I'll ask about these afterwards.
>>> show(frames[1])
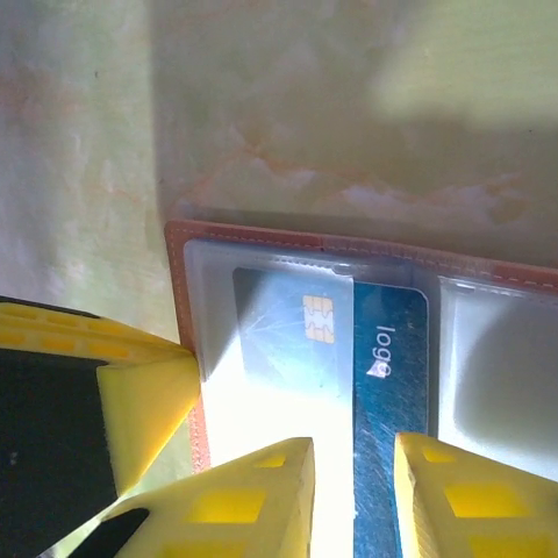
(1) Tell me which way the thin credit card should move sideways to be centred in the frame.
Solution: left
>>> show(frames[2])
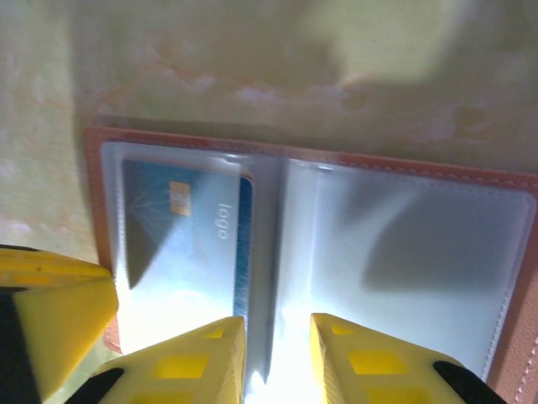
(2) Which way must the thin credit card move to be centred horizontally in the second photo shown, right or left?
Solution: right
